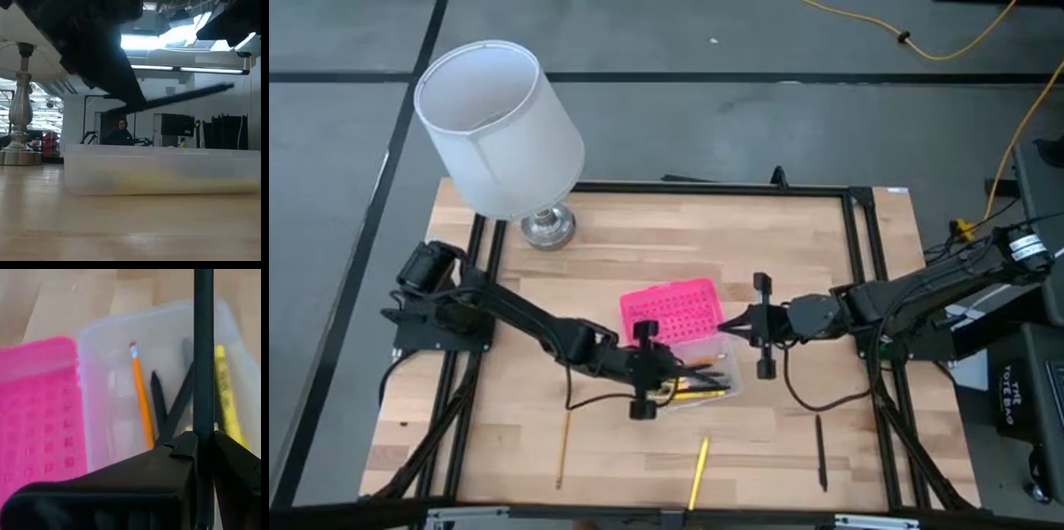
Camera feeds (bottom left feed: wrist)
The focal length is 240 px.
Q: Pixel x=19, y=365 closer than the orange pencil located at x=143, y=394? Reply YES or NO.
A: NO
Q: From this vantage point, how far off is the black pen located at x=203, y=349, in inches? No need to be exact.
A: around 4 in
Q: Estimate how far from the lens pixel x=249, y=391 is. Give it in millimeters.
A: around 186 mm
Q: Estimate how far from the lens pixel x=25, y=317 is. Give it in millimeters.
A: around 293 mm
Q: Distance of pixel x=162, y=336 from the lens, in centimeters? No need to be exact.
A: around 23 cm
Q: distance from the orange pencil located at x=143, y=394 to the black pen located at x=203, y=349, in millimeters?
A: around 111 mm
